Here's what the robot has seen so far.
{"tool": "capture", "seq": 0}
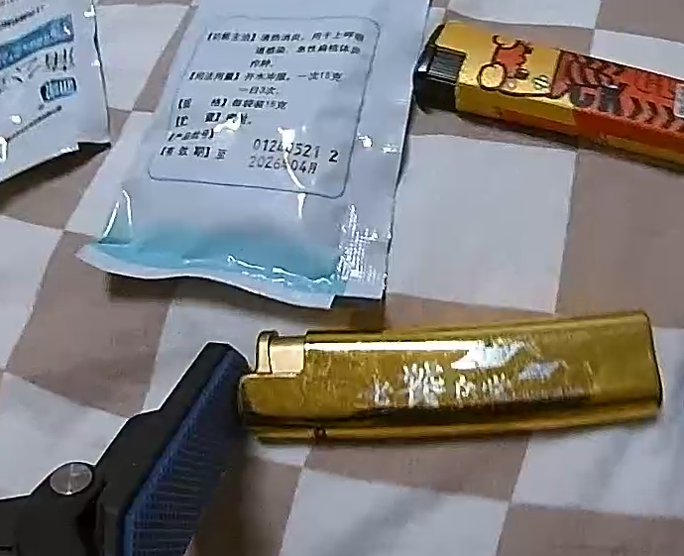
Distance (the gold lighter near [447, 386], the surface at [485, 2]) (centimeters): 10
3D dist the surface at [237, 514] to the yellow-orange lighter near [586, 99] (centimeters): 11
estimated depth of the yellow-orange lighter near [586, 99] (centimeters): 12
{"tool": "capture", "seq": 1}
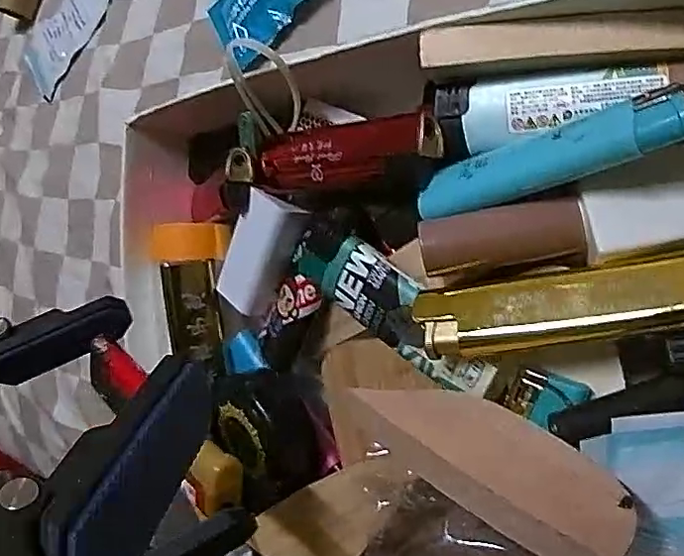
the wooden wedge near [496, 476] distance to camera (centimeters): 14
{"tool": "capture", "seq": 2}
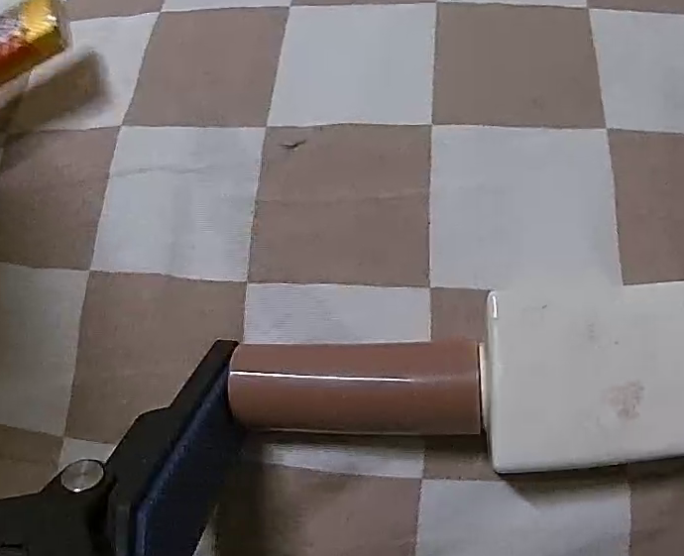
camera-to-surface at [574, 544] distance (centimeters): 10
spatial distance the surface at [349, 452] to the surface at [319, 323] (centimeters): 3
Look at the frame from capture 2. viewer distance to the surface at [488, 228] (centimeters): 12
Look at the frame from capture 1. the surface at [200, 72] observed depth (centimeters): 33
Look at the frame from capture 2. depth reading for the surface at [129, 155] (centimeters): 14
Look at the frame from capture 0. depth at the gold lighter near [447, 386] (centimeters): 11
